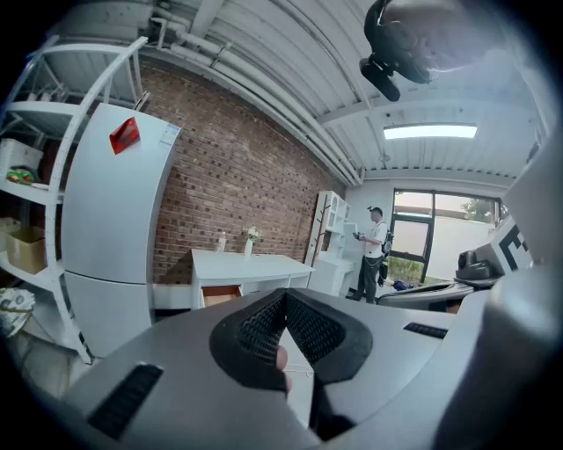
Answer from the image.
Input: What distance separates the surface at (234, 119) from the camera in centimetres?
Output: 118 centimetres.
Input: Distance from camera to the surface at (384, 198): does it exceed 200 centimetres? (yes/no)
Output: Yes.
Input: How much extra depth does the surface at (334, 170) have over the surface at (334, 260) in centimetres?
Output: 43 centimetres.
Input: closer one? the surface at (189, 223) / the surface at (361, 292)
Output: The surface at (189, 223).
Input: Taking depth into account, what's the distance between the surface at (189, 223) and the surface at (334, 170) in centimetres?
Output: 267 centimetres.
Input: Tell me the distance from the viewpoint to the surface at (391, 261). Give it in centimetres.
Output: 244 centimetres.
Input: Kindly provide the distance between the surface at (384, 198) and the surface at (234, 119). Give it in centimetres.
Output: 315 centimetres.
